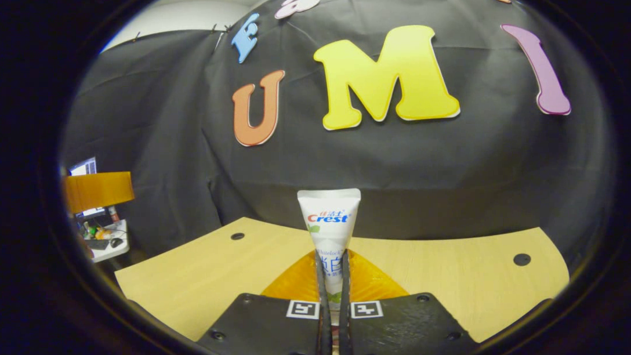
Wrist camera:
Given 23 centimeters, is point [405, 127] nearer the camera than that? Nope.
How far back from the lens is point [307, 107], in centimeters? 49.8 centimeters.
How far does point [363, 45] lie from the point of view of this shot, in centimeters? 37.7 centimeters.
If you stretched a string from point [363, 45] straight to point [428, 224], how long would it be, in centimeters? 56.4 centimeters.
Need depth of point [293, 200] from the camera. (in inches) 22.3 inches.
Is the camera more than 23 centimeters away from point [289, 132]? Yep.
